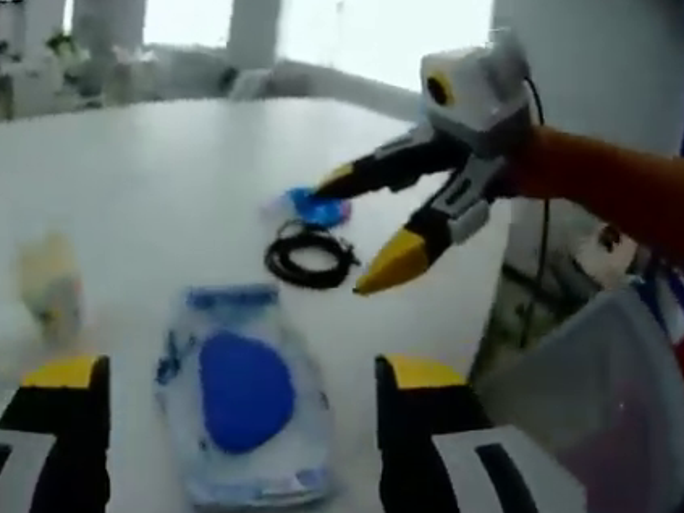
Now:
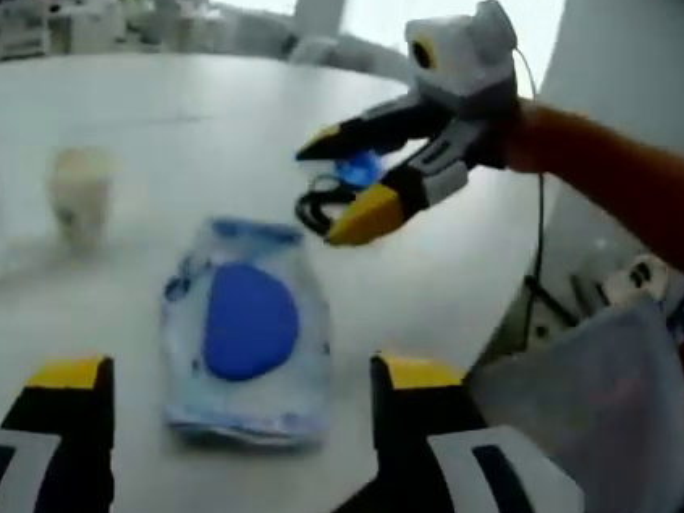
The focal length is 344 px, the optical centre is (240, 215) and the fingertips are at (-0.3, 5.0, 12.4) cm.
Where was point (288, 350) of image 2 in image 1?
[288, 411]
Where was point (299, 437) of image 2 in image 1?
[315, 492]
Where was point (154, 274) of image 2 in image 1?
[142, 358]
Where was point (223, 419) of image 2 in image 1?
[239, 490]
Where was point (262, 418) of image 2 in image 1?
[277, 481]
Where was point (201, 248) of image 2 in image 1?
[182, 322]
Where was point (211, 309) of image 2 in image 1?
[205, 386]
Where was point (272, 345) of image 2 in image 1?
[272, 411]
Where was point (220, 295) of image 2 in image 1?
[211, 370]
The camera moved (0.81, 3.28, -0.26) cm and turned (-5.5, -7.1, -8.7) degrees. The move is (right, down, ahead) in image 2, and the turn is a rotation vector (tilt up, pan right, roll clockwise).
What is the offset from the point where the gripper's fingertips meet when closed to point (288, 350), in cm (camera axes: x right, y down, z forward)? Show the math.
Same point in image 1: (288, 411)
Lens distortion: too large to triangulate
Depth: about 24.1 cm
Right of the camera: about 3.6 cm
Down from the camera: about 10.1 cm
Offset = (right, down, depth) - fingertips = (3.6, 10.1, 24.1) - (-0.3, 5.0, 12.4) = (3.9, 5.1, 11.7) cm
Between the fingers? no
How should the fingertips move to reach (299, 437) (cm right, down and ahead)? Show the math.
Same point in image 1: (315, 492)
Lens distortion: too large to triangulate
Depth: about 18.0 cm
Right of the camera: about 3.7 cm
Down from the camera: about 13.9 cm
Offset = (right, down, depth) - fingertips = (3.7, 13.9, 18.0) - (-0.3, 5.0, 12.4) = (4.0, 8.9, 5.6) cm
Between the fingers? no
